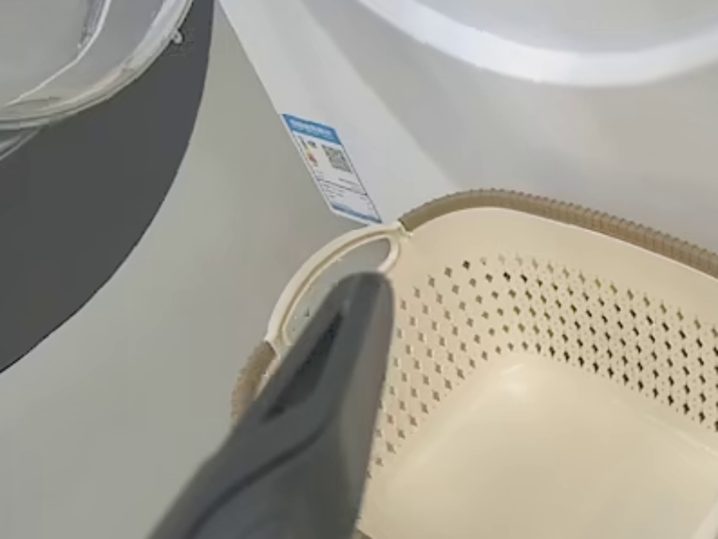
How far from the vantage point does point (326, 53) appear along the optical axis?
1.986 ft

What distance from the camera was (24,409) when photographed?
0.78 m

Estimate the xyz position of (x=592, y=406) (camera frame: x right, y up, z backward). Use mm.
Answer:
(150, -89, -572)

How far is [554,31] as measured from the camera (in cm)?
46.0

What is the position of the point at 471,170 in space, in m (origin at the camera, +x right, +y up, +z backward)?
(0.074, 0.064, -0.584)

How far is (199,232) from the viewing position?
34.29 inches

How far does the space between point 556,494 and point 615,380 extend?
0.260 ft

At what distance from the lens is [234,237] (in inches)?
33.33

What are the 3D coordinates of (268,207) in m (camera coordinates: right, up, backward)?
(-0.082, 0.060, -0.866)

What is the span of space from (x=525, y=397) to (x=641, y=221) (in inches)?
6.29

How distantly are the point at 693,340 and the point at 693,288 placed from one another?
37 mm

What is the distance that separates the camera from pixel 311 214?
82.9cm

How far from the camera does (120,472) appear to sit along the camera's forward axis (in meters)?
0.69

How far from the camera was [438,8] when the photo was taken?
51.2 cm

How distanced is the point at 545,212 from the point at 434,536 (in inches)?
7.97

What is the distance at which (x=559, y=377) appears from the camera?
1.937ft
